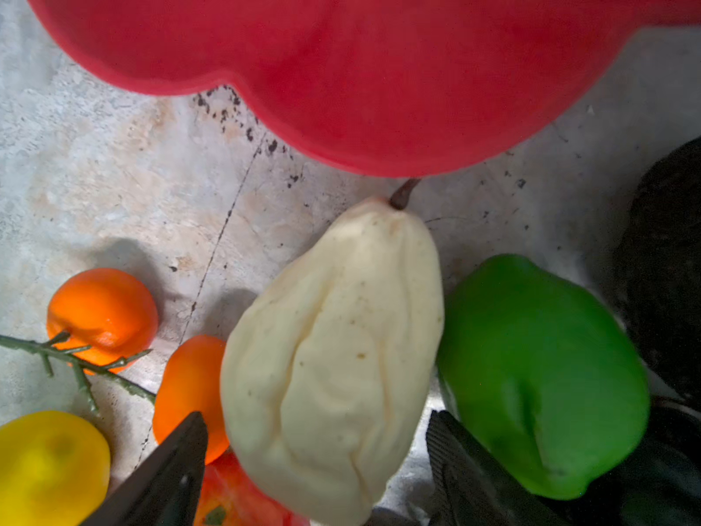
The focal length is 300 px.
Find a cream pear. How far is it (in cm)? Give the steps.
Pixel: (338, 355)
Opposite edges: (260, 489), (424, 225)
Apparent span = √((424 - 260)² + (489 - 225)²) = 311 px
Actual span ≈ 7.9 cm
Depth = focal length × actual span / apparent span = 300 × 7.9 / 311 = 7.6 cm
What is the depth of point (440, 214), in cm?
11.5
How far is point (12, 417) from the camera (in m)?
0.168
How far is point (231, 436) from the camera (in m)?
0.081
